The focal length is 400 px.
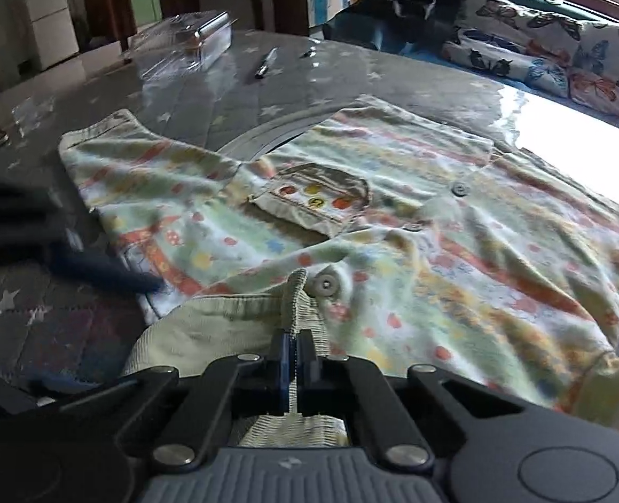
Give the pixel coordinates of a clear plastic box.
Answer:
(188, 38)

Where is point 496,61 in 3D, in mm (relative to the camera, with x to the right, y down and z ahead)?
(795, -788, 1396)

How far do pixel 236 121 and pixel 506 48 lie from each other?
1.58m

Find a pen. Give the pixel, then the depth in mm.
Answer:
[265,62], 534 mm

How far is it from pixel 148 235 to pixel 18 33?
4.58 metres

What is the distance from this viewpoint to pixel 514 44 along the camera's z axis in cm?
141.7

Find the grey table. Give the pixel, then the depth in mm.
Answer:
[204,108], 442 mm

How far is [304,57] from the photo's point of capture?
56.9cm

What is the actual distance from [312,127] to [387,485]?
1.241 ft

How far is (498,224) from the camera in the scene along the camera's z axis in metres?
0.28

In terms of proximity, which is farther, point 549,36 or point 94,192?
point 549,36

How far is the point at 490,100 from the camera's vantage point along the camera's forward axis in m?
0.45

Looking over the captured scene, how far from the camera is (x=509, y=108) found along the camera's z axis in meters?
0.43

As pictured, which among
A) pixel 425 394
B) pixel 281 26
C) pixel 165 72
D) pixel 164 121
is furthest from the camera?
pixel 281 26

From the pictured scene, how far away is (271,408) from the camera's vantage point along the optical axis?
0.300 ft

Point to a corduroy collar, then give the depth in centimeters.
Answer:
(226, 328), 20.5 centimeters

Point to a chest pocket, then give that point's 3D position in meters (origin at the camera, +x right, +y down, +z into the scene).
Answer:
(317, 197), at (0.006, -0.042, 0.308)

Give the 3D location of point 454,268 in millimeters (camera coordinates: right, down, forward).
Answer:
(96, 11, 250)

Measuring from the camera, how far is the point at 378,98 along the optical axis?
0.45 metres

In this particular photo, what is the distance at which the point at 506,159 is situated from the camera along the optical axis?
341 mm

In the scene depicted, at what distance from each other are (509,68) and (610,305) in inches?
61.02

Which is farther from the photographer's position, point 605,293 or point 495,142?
point 495,142
